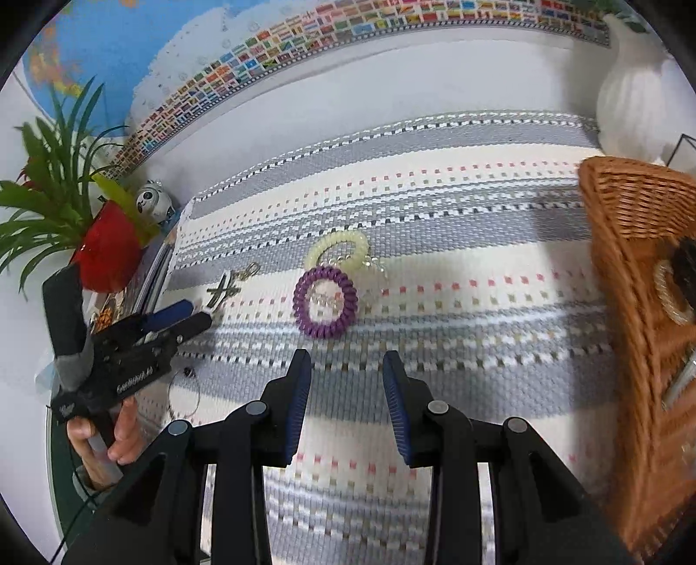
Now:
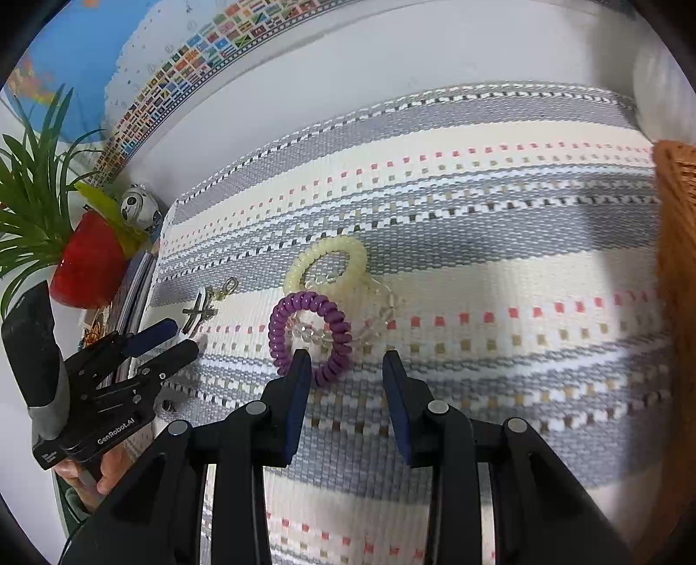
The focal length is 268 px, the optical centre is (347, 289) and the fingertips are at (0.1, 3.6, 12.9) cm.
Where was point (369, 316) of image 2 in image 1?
[370, 286]
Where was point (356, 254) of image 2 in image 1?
[360, 244]
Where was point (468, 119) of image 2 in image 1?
[449, 143]
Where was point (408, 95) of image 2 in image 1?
[403, 121]
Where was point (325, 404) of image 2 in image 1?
[336, 350]
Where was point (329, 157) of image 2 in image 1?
[337, 169]
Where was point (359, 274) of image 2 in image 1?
[362, 258]
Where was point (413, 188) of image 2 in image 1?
[403, 196]
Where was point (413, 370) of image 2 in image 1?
[401, 323]
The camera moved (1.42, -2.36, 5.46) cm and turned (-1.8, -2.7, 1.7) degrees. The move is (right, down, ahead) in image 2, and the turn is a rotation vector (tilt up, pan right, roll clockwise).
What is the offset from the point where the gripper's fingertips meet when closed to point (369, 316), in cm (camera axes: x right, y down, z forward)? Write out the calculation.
Same point in image 1: (370, 286)
Lens distortion: small
With the camera's turn undone = (370, 286) rotated by (1.8, 2.7, -1.7) degrees = (383, 277)
Parallax in y = 277 - 316 = -39 px
Pixels from centre = 277 - 289 = -12 px
Depth = (focal length * move down - pixels from centre * move ahead) / parallax = (268 * (-2.36) - (-12) * 5.46) / (-39) = (-632.48 - (-65.52)) / (-39) = -566.96 / (-39) = 14.5 cm
Right of the camera = (x - centre x) * depth / focal length = (369 - 347) * 14.5 / 268 = 1.2 cm
Down from the camera = (y - centre y) * depth / focal length = (316 - 289) * 14.5 / 268 = 1.5 cm
Offset = (right, down, depth) - fingertips = (1.2, 1.5, 14.5) - (0.1, 3.6, 12.9) = (1.1, -2.1, 1.6) cm
Is that point where the fingertips would close? no
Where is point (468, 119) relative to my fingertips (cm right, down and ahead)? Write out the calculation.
Same point in image 1: (449, 143)
Lens distortion: too large to triangulate
Estimated depth: about 16.9 cm
Right of the camera: about 9.8 cm
Down from the camera: about -13.8 cm
Offset = (right, down, depth) - fingertips = (9.8, -13.8, 16.9) - (0.1, 3.6, 12.9) = (9.7, -17.4, 4.0) cm
Is that point where the fingertips would close? no
